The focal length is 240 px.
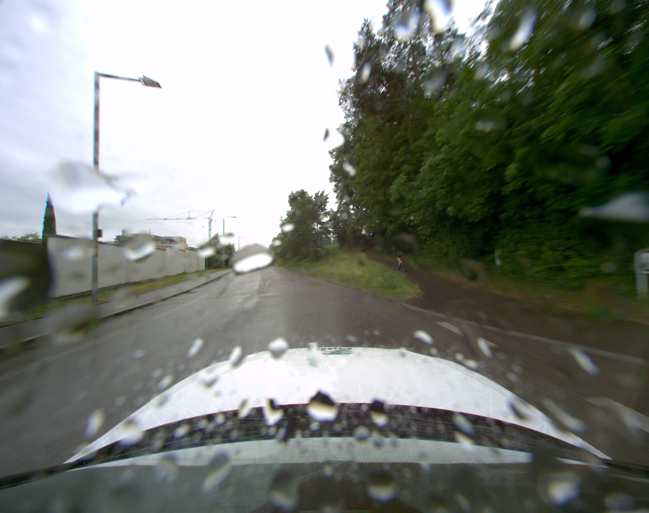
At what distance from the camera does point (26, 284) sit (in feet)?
25.0

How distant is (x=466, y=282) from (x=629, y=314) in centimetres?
480

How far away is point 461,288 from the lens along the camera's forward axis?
846 centimetres

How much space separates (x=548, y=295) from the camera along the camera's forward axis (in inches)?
256

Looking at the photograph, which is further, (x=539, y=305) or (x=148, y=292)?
(x=148, y=292)

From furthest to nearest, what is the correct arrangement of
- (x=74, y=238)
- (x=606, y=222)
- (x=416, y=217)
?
(x=416, y=217), (x=74, y=238), (x=606, y=222)

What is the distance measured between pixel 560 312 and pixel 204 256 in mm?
37286

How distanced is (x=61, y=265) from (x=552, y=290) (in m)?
15.7

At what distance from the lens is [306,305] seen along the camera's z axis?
7452 millimetres

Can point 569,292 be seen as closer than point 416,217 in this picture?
Yes

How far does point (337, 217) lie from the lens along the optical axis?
32478mm

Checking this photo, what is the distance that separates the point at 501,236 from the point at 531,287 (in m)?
2.71

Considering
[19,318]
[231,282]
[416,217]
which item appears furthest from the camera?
[231,282]

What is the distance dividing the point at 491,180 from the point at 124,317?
12236 mm

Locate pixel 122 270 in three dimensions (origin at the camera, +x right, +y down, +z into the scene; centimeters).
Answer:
(-1114, 83, 1306)

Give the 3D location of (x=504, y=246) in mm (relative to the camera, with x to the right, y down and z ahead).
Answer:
(6376, -315, 8817)

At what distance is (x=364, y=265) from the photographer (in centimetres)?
1382

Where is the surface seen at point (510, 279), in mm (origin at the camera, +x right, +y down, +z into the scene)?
(5801, 772, 7772)

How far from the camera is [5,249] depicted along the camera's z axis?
275 inches

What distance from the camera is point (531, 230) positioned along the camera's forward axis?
24.8 feet

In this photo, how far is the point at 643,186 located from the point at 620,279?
200cm

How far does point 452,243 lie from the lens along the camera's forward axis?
11.9 meters

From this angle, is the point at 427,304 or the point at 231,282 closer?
the point at 427,304
